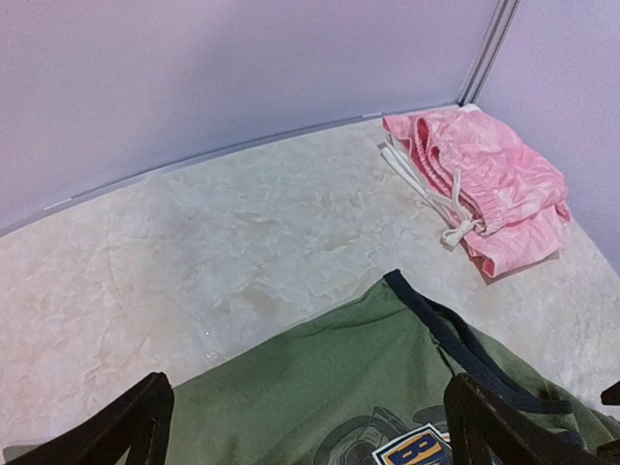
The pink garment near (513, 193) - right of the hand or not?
yes
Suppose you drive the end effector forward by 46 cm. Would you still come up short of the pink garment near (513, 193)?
no
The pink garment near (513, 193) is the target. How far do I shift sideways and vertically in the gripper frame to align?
right: 27.2 cm / down: 3.0 cm
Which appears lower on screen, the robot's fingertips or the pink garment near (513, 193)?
the robot's fingertips
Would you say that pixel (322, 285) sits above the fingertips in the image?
yes
